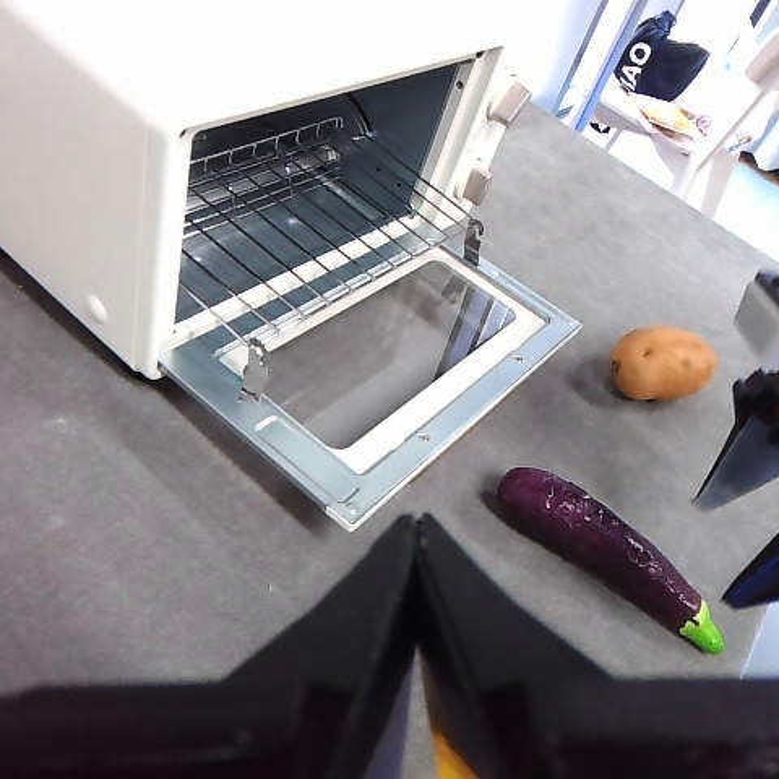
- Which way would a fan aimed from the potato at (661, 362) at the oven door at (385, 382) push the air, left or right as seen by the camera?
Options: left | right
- left
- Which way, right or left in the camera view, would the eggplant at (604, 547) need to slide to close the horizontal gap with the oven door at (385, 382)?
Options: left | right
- left
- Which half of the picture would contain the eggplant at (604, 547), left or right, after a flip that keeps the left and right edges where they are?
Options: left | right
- right
